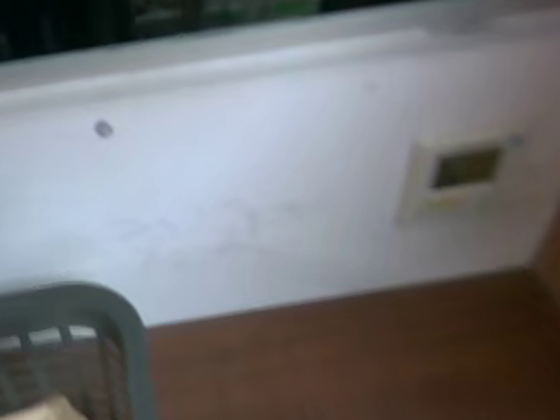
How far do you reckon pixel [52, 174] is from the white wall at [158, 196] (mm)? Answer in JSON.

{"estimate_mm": 119}

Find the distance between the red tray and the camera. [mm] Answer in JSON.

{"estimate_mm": null}

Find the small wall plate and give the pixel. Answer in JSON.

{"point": [468, 164]}

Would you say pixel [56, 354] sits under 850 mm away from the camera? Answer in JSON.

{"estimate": true}

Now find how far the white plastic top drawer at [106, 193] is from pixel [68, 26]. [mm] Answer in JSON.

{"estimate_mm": null}

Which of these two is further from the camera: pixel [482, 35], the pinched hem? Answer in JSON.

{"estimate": null}

